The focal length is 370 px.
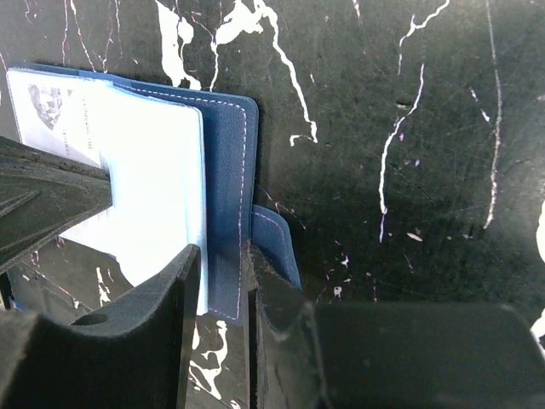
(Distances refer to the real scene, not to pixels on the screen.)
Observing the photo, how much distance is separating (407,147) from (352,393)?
3.62 inches

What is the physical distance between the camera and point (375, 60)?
107mm

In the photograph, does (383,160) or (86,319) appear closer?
(86,319)

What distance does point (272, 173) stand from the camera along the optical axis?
13.6cm

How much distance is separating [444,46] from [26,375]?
109 mm

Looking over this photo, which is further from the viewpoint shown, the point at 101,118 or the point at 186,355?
the point at 101,118

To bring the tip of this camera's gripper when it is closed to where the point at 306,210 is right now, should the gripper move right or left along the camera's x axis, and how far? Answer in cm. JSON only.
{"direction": "right", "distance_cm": 3.4}

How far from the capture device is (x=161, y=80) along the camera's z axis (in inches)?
5.84

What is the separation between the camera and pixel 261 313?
0.079 meters

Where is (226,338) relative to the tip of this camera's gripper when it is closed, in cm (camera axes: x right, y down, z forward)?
(-0.1, 4.8, 3.4)

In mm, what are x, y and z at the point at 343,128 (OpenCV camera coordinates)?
(22, -24, 118)

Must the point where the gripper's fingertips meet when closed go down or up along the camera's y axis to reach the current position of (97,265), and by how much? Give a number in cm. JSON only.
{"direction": "down", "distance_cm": 2.0}

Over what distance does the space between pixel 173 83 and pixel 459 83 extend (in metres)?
0.101

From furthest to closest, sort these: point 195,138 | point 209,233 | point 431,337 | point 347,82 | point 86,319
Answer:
1. point 209,233
2. point 195,138
3. point 347,82
4. point 86,319
5. point 431,337

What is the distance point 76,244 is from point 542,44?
0.803ft

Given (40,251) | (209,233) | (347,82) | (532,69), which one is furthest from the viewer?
(40,251)

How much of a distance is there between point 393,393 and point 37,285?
1.113 feet

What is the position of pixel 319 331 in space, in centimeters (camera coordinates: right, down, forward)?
(0.5, 1.3, 3.8)

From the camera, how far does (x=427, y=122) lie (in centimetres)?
10.6

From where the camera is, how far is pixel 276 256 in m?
0.145

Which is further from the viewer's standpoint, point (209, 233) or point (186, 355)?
point (209, 233)

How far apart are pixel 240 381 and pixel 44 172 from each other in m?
0.139

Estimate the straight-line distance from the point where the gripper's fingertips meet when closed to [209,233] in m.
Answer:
0.014

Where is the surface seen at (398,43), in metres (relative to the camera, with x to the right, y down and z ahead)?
(0.034, -0.043, 0.103)

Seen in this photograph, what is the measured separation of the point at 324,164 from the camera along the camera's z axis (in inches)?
4.93

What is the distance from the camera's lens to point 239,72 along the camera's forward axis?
0.129 meters

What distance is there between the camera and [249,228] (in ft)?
0.484
